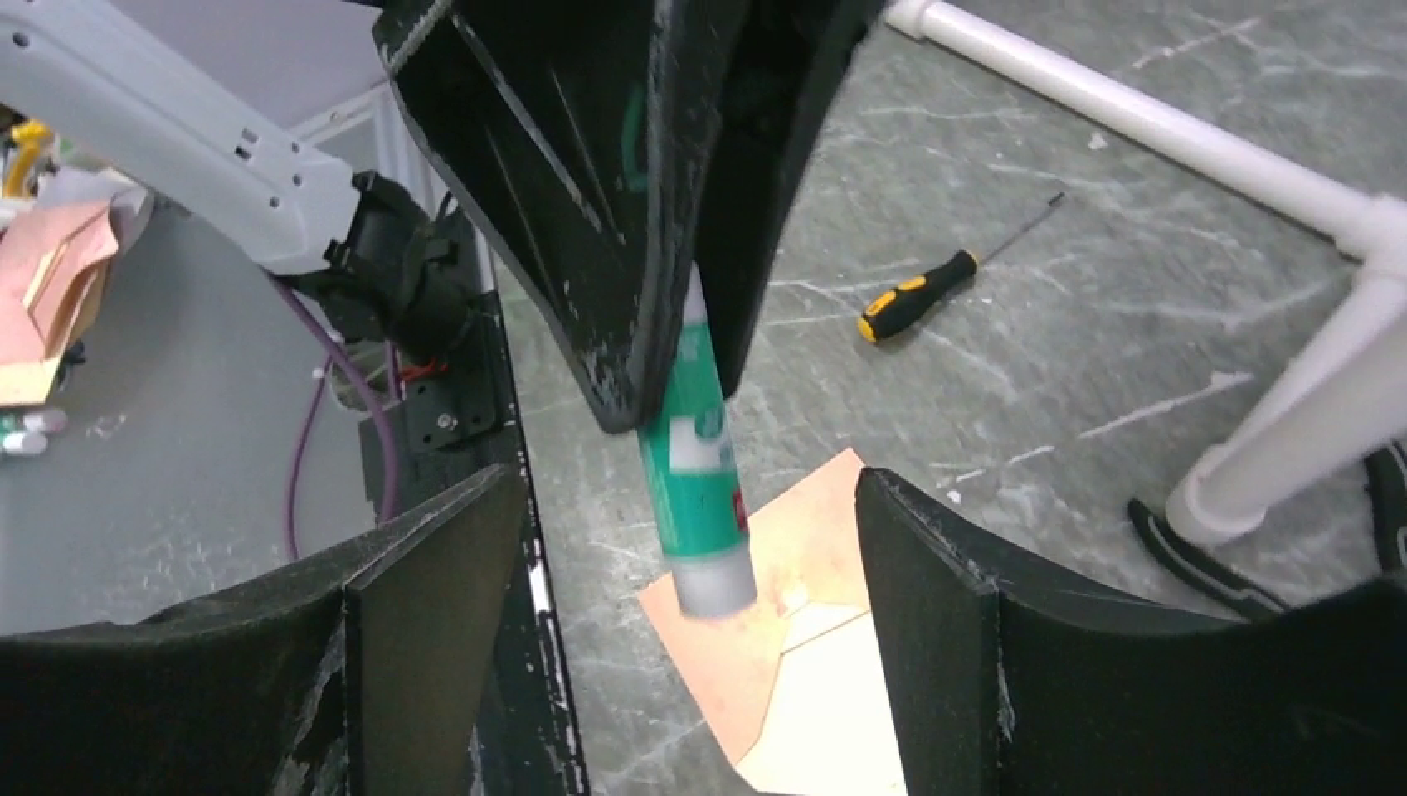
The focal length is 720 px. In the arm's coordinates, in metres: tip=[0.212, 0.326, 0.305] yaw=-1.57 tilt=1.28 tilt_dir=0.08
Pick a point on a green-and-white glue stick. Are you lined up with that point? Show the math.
Green-and-white glue stick: at (686, 443)
Where the gripper would land if lowered vertically: (688, 485)
Offset right in the image ≈ 0.001 m
Offset up in the image ≈ 0.006 m
Image right, in the arm's axes = (cos(yaw), sin(yaw)) = (cos(-1.57), sin(-1.57)) = (0.001, -1.000)
Image up, in the arm's axes = (-sin(yaw), cos(yaw)) = (1.000, 0.001)
Move = offset right × image right + offset up × image up = 0.001 × (0.001, -1.000) + 0.006 × (1.000, 0.001) = (0.006, -0.001) m
New position = tip + move = (0.212, 0.326) + (0.006, -0.001) = (0.218, 0.325) m
Length of the move = √(0.006² + (-0.001)²) = 0.006 m
Lined up (within 0.02 m)? 0.006 < 0.02, so yes
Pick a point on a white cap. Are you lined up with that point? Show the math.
White cap: at (715, 581)
Where the gripper would land if lowered vertically: (688, 485)
Offset right in the image ≈ 0.003 m
Offset up in the image ≈ -0.018 m
Image right, in the arm's axes = (cos(yaw), sin(yaw)) = (cos(-1.57), sin(-1.57)) = (0.001, -1.000)
Image up, in the arm's axes = (-sin(yaw), cos(yaw)) = (1.000, 0.001)
Move = offset right × image right + offset up × image up = 0.003 × (0.001, -1.000) + (-0.018) × (1.000, 0.001) = (-0.018, -0.003) m
New position = tip + move = (0.212, 0.326) + (-0.018, -0.003) = (0.194, 0.323) m
Length of the move = √((-0.018)² + (-0.003)²) = 0.018 m
Lined up (within 0.02 m)? 0.018 < 0.02, so yes
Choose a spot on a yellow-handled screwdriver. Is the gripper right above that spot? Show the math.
Yellow-handled screwdriver: at (896, 310)
Where the gripper would land if lowered vertically: (688, 485)
Offset right in the image ≈ 0.048 m
Offset up in the image ≈ 0.181 m
Image right, in the arm's axes = (cos(yaw), sin(yaw)) = (cos(-1.57), sin(-1.57)) = (0.001, -1.000)
Image up, in the arm's axes = (-sin(yaw), cos(yaw)) = (1.000, 0.001)
Move = offset right × image right + offset up × image up = 0.048 × (0.001, -1.000) + 0.181 × (1.000, 0.001) = (0.181, -0.048) m
New position = tip + move = (0.212, 0.326) + (0.181, -0.048) = (0.393, 0.278) m
Length of the move = √(0.181² + (-0.048)²) = 0.187 m
Lined up (within 0.02 m)? 0.187 ≥ 0.02, so no
